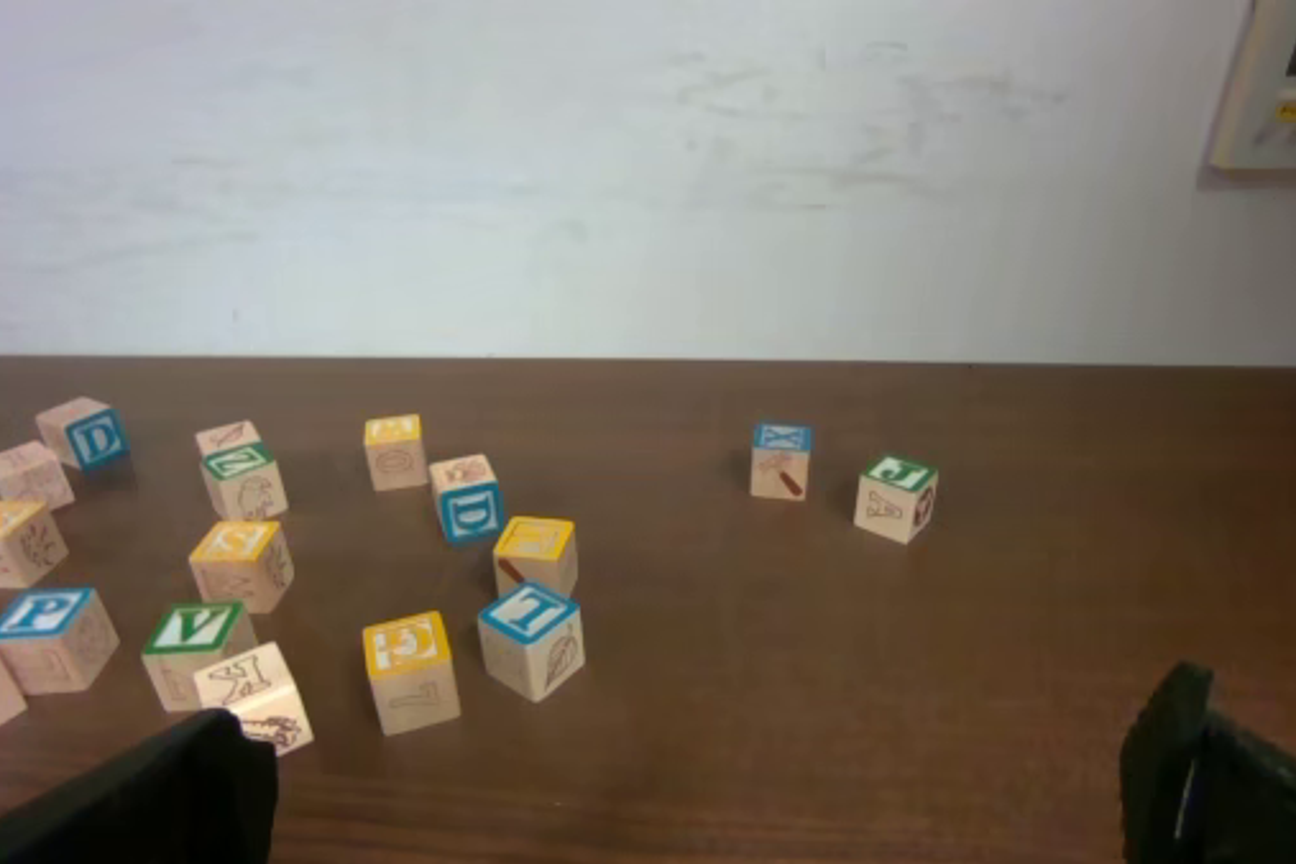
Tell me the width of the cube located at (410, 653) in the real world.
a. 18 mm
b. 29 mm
b. 29 mm
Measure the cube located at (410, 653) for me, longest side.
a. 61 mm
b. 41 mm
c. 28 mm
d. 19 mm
b. 41 mm
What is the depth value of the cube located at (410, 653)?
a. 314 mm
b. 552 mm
a. 314 mm
